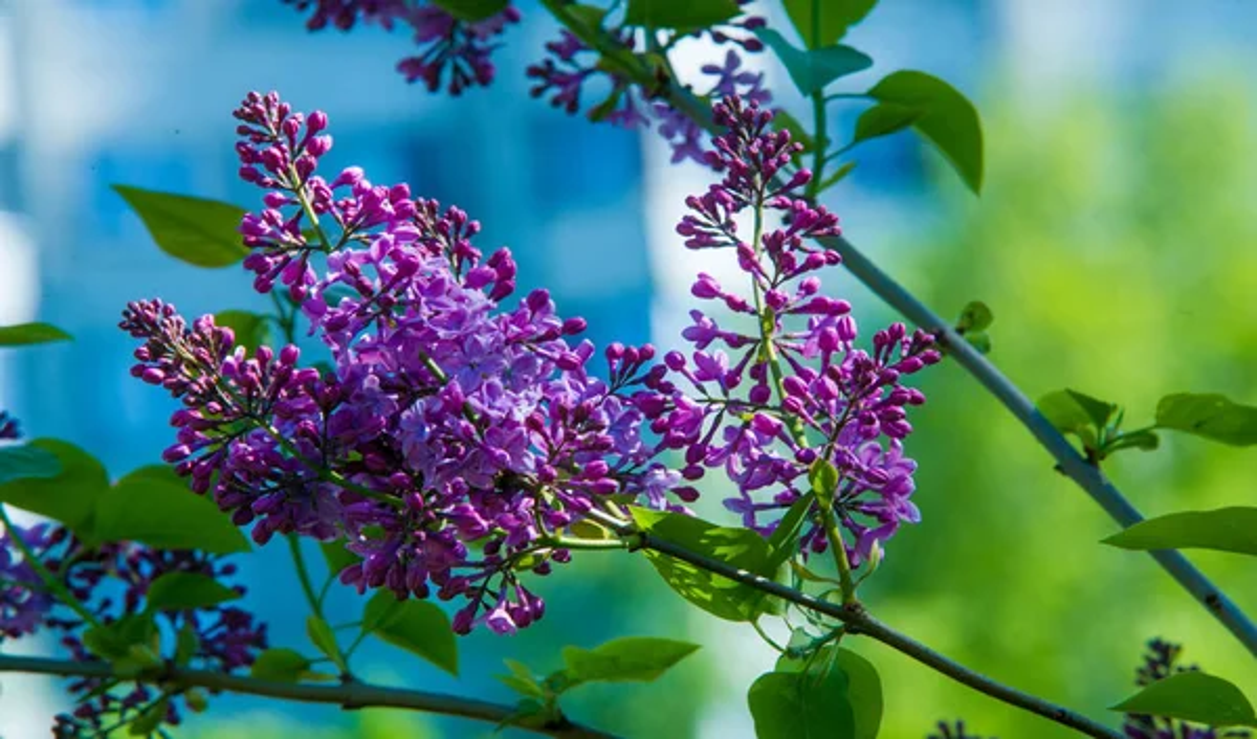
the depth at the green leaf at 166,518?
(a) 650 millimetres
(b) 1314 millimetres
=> a
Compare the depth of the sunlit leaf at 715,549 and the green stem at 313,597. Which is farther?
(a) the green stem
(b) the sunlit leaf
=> a
